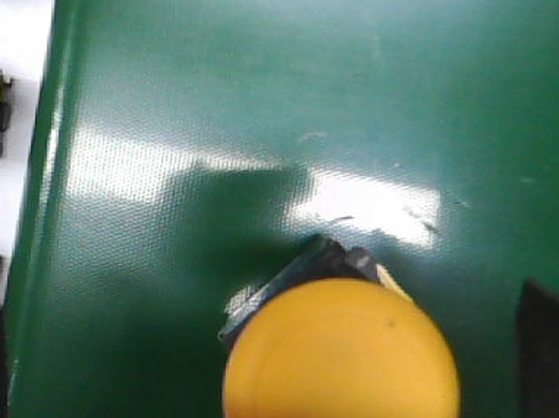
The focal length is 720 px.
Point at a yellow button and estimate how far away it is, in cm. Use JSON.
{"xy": [341, 395], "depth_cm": 10.7}
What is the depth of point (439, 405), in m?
0.108
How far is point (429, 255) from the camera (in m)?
0.189
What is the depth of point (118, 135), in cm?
19.0
